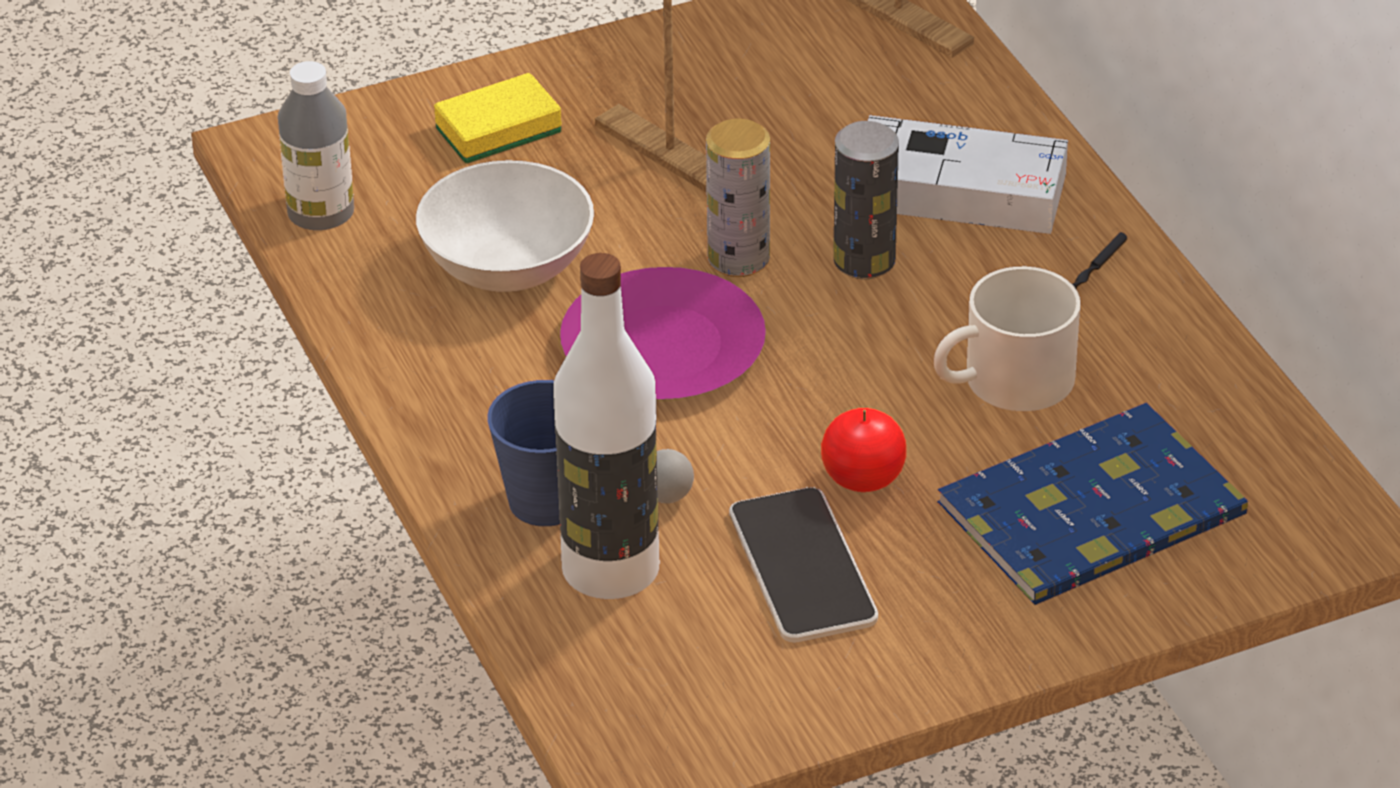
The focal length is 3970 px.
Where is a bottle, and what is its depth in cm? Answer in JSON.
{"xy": [315, 152], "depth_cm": 336.6}
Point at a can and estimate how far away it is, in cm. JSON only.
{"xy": [738, 197], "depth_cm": 330.5}
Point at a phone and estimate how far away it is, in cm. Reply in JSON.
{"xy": [803, 564], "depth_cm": 308.6}
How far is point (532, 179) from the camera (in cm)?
340.5
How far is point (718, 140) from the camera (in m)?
3.291
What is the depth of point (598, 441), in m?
2.965
